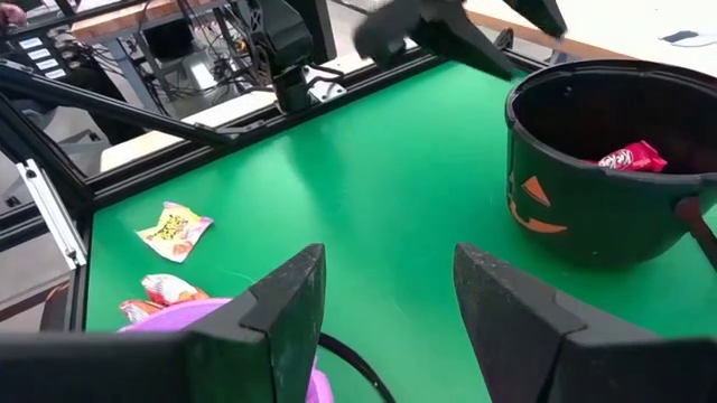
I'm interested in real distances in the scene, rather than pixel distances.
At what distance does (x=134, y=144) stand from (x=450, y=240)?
0.59 metres

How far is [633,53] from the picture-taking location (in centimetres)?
55.0

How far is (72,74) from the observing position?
1.61m

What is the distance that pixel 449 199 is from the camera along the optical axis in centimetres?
43.6

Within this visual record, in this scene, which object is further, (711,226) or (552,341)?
(711,226)

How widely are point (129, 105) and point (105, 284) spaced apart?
9.46 inches

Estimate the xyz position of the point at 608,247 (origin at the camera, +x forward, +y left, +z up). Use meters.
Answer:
(0.299, -0.209, -0.041)

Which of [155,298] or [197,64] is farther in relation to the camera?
[197,64]

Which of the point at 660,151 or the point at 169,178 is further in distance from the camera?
the point at 169,178

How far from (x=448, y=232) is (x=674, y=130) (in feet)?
0.75

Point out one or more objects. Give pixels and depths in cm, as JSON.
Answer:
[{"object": "yellow wrapper", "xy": [174, 228], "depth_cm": 47.5}]

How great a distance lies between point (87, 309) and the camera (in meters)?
0.41

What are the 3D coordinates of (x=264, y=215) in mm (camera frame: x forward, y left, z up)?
(471, 120, -21)

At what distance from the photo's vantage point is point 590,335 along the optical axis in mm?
57

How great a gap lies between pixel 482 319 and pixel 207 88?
9.183 feet

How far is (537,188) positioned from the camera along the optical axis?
30.1 cm

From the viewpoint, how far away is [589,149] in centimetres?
39.6

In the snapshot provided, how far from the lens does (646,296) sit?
0.31m
